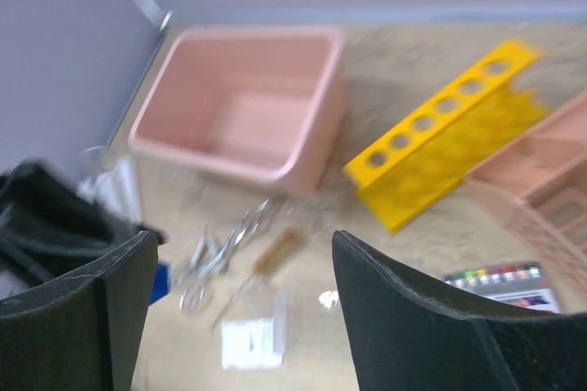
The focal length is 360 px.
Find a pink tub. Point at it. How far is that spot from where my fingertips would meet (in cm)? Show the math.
Where the fingertips would meet: at (244, 237), depth ~ 15.0 cm
Pink tub: at (242, 113), depth ~ 64.3 cm
Forward = object depth - fingertip depth = 64.3 - 15.0 = 49.3 cm
Right of the fingertips ~ -0.8 cm
Down from the fingertips ~ -17.4 cm
Straight-line distance = sqrt(forward**2 + right**2 + down**2) = sqrt(49.3**2 + (-0.8)**2 + (-17.4)**2) = 52.3 cm
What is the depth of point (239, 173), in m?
0.424
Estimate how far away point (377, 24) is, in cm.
58.3
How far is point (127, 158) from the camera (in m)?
0.753
